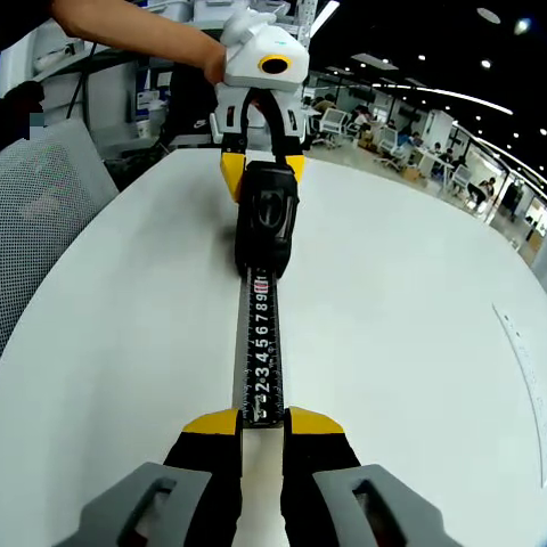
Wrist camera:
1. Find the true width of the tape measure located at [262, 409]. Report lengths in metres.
0.021 m
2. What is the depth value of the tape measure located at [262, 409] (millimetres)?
120 mm
